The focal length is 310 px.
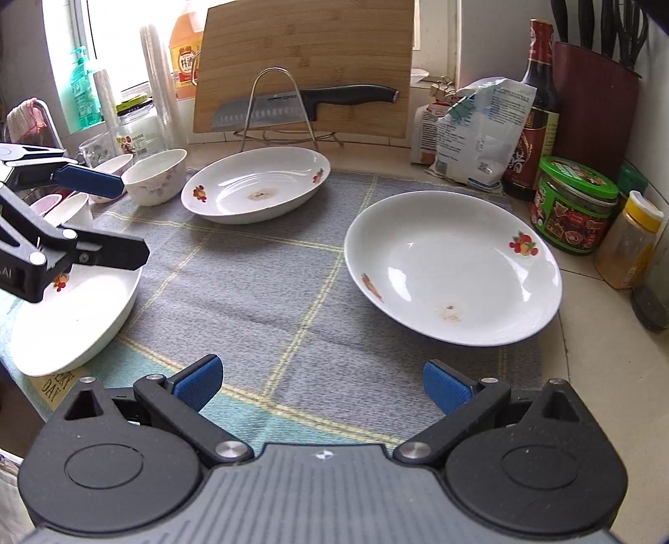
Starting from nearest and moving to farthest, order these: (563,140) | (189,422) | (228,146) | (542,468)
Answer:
(542,468), (189,422), (563,140), (228,146)

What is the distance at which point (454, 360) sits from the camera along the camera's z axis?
19.5 centimetres

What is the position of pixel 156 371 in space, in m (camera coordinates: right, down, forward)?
(-0.125, 0.064, 0.204)

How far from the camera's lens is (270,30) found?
1.153ft

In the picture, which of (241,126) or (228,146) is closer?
(241,126)

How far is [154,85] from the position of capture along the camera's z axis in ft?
1.449

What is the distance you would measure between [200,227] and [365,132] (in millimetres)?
245

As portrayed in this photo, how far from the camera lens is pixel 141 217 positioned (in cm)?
37.1

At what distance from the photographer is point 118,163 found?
1.468 feet

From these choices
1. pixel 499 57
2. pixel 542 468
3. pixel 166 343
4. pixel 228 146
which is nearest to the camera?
pixel 542 468

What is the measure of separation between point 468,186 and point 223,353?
34.5cm

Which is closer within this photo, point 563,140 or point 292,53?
point 563,140

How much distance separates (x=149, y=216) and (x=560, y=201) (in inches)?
19.55

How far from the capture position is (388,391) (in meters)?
0.185

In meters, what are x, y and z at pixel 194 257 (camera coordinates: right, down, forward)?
(-0.131, -0.030, 0.297)

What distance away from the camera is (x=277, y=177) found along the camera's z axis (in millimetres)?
388

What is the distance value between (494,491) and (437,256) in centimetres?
25.0

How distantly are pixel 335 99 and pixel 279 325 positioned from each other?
11.96 inches

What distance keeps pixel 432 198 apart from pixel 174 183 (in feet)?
1.072

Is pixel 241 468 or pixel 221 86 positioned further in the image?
pixel 221 86

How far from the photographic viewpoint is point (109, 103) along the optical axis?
1.592 ft

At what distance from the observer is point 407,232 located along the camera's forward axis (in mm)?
287

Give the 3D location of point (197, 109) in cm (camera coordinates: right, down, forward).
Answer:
(-21.5, -30.2, 44.1)
